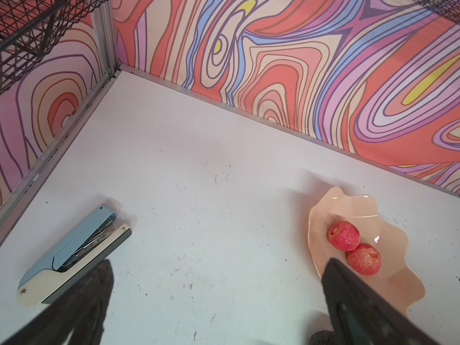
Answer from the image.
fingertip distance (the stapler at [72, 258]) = 32.1 centimetres
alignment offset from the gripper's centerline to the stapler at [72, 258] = left 21.1 centimetres, down 18.4 centimetres
